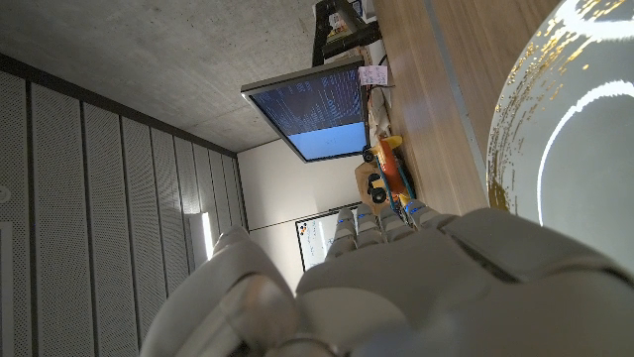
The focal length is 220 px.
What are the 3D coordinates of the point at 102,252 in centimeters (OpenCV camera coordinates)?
(-114.8, 30.8, 116.9)

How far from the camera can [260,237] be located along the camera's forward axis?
2.433m

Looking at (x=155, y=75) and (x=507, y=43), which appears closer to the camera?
(x=507, y=43)

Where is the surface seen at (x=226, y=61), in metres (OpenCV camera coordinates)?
(-0.544, -0.695, 1.303)

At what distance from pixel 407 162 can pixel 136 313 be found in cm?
161.9

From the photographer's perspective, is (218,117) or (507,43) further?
(218,117)

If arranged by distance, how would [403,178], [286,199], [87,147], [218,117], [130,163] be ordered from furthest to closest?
[286,199], [218,117], [130,163], [87,147], [403,178]

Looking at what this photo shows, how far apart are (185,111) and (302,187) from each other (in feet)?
3.958

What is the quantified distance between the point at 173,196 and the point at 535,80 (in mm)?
1975

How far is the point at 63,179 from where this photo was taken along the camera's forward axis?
1.086m

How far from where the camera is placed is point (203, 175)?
79.56 inches

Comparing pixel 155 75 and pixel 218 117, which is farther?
pixel 218 117

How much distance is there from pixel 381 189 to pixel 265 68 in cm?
108.1

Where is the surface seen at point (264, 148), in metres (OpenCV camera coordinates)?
(-0.606, -0.432, 2.507)

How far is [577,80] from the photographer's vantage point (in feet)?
0.394

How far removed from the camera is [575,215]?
0.463 feet

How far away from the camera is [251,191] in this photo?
249.8 centimetres

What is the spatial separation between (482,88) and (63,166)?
1681mm

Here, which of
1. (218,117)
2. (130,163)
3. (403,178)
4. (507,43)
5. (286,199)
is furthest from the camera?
(286,199)

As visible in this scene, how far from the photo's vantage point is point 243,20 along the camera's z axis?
1.086 metres

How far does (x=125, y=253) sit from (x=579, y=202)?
174.3 cm

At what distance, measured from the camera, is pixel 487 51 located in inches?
7.47

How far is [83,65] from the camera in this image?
1.120 meters
